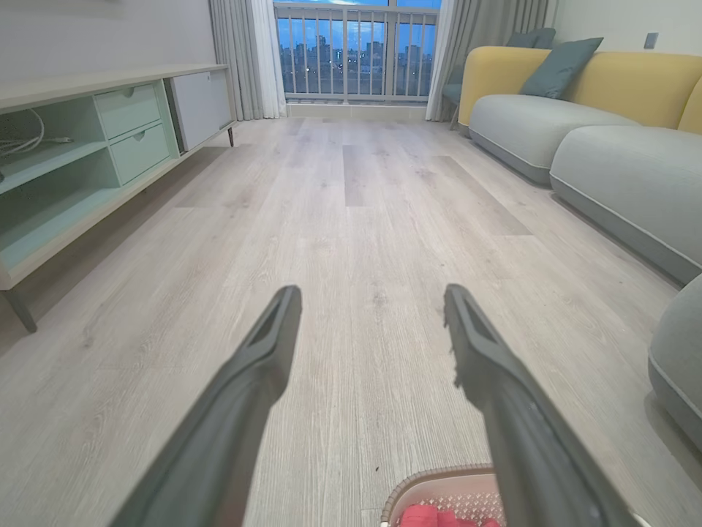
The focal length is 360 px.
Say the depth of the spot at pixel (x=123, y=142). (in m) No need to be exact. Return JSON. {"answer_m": 1.3}
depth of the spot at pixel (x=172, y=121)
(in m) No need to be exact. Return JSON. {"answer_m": 1.6}
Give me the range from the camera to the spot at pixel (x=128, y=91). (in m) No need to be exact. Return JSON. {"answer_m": 1.3}
